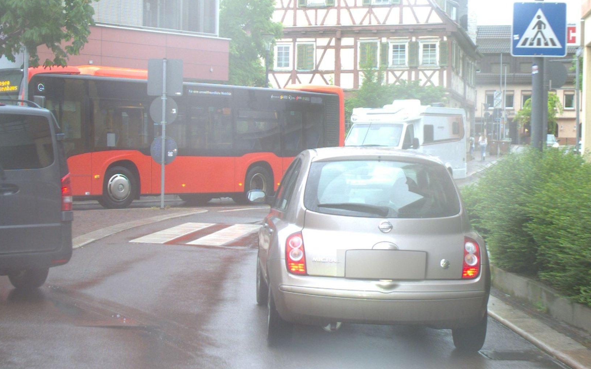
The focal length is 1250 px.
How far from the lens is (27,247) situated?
1142 cm

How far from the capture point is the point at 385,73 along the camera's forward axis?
55.7 meters

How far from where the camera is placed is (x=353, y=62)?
60148mm

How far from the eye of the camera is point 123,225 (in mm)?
21144

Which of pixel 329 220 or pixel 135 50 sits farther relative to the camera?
pixel 135 50

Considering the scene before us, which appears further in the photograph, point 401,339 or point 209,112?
point 209,112

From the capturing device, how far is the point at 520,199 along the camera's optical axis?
1212 cm

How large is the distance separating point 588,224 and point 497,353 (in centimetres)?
164

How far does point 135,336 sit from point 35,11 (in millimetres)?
9045

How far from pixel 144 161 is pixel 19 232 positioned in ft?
52.3

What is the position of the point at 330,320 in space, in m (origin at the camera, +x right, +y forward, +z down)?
(0.24, 8.74, 0.94)

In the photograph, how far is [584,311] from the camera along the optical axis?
1040 centimetres

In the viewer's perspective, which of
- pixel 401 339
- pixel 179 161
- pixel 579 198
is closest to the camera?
pixel 401 339

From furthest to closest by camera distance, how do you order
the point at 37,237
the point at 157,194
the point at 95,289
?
the point at 157,194 > the point at 95,289 > the point at 37,237

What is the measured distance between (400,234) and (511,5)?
5425 mm

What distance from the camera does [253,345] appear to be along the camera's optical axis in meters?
8.86

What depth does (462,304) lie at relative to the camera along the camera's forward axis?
8732mm

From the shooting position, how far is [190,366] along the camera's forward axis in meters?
8.63

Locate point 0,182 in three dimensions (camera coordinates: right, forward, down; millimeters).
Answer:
(-2658, 11246, -16)

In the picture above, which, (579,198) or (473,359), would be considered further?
(579,198)

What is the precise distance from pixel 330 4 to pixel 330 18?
0.72 metres

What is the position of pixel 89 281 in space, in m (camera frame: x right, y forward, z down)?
(-2.22, 13.48, 1.04)

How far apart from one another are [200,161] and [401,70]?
31840mm
